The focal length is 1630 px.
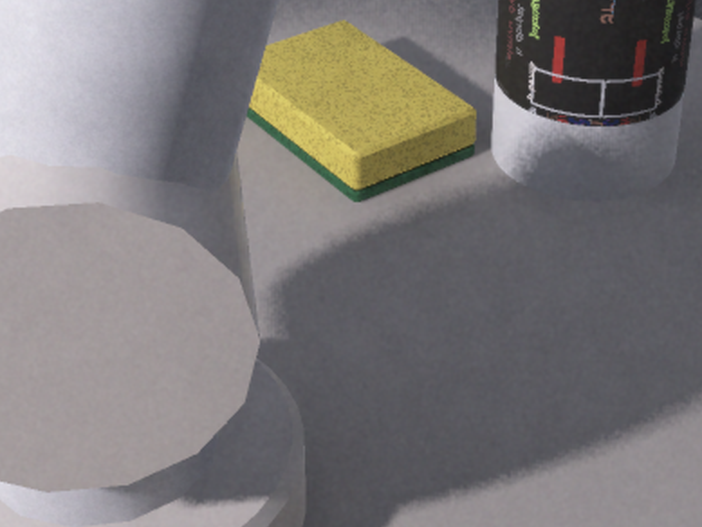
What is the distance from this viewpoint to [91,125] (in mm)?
442

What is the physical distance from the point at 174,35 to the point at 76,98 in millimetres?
32

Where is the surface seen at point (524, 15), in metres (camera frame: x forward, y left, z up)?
(0.697, -0.075, 0.107)

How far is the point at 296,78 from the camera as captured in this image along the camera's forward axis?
771 mm

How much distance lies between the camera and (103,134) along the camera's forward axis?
0.443 m

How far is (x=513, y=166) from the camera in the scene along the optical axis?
2.446 ft

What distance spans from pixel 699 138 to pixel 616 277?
0.123 metres

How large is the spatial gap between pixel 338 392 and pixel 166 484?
0.380 feet

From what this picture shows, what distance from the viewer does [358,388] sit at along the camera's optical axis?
24.93 inches

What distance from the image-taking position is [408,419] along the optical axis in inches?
24.36

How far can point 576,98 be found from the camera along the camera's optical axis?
0.704 meters

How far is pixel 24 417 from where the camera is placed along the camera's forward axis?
0.476m

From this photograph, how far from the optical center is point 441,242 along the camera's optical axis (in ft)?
2.328

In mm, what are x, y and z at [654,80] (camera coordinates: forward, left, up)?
(703, -132, 80)

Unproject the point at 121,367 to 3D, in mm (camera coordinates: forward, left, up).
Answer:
(470, 65, -29)
